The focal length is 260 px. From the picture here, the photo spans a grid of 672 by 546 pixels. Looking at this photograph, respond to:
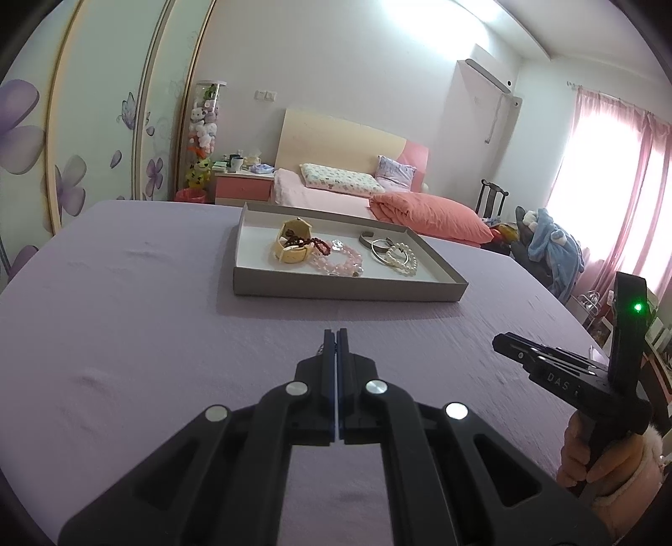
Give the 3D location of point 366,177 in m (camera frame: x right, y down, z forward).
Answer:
(0.275, -0.846, 2.138)

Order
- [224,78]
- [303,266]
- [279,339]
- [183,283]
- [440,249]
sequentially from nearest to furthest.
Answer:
[279,339] → [183,283] → [303,266] → [440,249] → [224,78]

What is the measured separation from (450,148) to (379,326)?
9.523ft

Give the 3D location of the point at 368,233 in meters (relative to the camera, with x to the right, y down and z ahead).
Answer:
(0.065, -0.078, 0.490)

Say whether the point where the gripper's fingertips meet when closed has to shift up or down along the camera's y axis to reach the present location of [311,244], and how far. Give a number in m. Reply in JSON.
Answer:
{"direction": "up", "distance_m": 0.076}

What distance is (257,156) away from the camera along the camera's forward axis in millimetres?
1913

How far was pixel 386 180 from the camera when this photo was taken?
7.379 ft

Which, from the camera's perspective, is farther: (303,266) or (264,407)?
(303,266)

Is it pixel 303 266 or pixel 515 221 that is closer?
pixel 303 266

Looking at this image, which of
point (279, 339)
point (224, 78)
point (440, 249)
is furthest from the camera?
point (224, 78)

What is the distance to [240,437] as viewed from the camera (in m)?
0.063

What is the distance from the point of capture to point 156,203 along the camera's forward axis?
40.7cm

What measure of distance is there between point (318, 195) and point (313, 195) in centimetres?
3.5

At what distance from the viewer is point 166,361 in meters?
0.170

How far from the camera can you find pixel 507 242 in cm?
207.8

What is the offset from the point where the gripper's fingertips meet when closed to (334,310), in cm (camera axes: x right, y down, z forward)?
(0.0, 0.5, 15.6)

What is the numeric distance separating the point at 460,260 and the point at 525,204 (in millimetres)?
2673

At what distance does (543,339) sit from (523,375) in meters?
0.154

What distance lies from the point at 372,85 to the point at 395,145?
2.134ft

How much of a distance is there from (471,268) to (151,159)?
5.899ft

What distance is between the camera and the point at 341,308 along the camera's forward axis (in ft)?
0.954

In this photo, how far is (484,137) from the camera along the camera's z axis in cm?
245.4

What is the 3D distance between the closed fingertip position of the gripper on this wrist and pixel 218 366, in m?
0.116

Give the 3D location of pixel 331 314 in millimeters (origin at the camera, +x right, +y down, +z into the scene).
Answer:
(-4, 43, 278)

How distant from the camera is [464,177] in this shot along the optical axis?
2701 millimetres

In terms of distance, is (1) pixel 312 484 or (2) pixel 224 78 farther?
(2) pixel 224 78

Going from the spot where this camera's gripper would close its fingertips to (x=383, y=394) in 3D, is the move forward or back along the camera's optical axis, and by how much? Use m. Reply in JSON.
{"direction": "back", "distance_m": 0.055}
